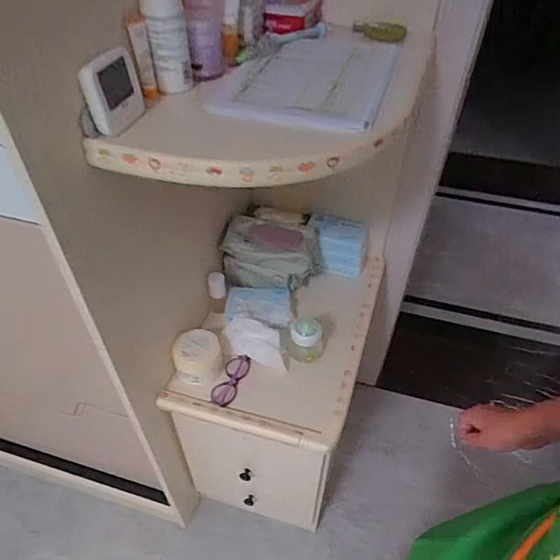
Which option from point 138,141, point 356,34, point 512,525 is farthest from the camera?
point 356,34

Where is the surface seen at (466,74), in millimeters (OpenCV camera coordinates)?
(359, -388, 947)

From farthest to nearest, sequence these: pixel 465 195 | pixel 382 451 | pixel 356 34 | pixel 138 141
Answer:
1. pixel 465 195
2. pixel 382 451
3. pixel 356 34
4. pixel 138 141

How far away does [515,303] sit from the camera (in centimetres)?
189.6

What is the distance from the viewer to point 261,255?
0.995m

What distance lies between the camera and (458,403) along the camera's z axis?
1.542m

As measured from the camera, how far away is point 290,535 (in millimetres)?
1145

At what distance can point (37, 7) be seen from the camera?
2.055 ft

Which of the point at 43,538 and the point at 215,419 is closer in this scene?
the point at 215,419

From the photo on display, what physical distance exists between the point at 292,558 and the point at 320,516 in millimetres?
129

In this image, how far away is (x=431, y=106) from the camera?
3.052 feet

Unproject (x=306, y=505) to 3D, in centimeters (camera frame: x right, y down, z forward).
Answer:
(6.8, 57.8, 111.4)

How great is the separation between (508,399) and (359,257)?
754 millimetres

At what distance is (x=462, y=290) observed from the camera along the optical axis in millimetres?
1893

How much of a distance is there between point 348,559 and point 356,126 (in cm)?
104.0

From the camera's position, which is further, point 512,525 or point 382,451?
point 382,451

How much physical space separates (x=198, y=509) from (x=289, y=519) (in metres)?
0.249

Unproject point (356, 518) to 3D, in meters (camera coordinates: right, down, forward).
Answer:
(0.208, 0.645, 1.173)

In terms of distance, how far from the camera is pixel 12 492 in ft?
3.928

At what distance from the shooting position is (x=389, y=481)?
1.261m

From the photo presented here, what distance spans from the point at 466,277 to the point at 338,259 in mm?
1072

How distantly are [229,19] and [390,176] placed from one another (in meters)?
0.479

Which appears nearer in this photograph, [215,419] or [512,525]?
[512,525]
